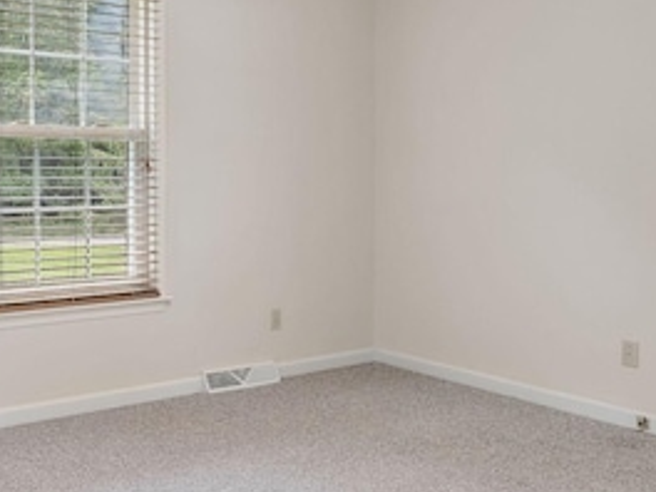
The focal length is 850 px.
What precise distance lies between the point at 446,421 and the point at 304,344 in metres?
1.01

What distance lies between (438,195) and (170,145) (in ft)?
4.90

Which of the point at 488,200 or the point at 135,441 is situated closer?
the point at 135,441

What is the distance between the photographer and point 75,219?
3.73m

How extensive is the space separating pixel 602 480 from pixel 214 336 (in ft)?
6.00

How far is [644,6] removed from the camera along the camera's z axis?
12.5 feet

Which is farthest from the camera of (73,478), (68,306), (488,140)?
(488,140)

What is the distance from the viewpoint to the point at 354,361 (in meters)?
4.91

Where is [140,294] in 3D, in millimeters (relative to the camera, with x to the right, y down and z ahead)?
(-891, 230, 3969)

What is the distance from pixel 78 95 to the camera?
3659mm

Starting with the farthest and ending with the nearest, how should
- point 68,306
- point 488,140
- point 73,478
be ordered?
1. point 488,140
2. point 68,306
3. point 73,478

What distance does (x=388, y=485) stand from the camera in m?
3.11

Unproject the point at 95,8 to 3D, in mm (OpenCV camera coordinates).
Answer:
(-1054, -1080, 3699)

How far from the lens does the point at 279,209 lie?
14.7ft

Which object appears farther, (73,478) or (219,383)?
(219,383)

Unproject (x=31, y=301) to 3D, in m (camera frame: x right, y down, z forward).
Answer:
(-1.29, 0.25, 3.56)

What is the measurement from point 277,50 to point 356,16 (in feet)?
2.05

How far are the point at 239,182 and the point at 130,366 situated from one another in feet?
3.51

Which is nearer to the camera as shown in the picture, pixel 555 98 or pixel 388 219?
pixel 555 98

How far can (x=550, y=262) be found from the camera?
4230 mm

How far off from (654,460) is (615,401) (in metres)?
0.51

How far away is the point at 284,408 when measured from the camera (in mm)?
3998

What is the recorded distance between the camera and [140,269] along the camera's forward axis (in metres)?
4.01
